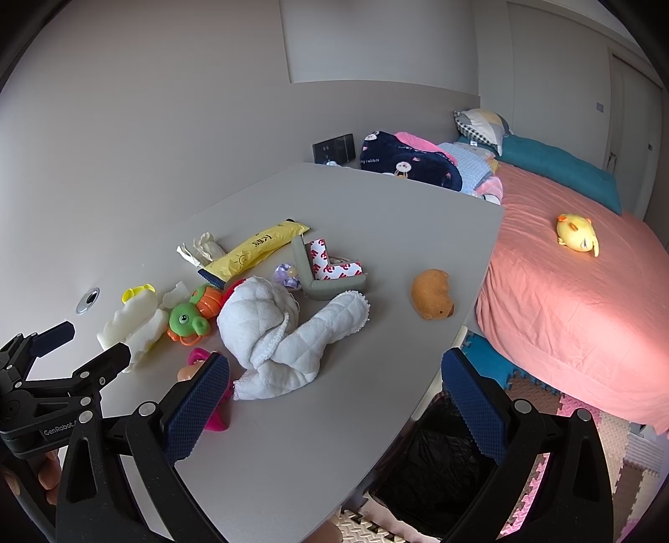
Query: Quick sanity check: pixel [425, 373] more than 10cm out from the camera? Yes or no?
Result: yes
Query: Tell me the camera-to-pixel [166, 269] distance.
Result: ~32.1cm
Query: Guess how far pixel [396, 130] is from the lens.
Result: ~89.7cm
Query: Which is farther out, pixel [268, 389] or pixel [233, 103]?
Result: pixel [233, 103]
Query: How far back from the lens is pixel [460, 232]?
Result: ~31.4cm
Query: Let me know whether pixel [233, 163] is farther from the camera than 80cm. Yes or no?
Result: no
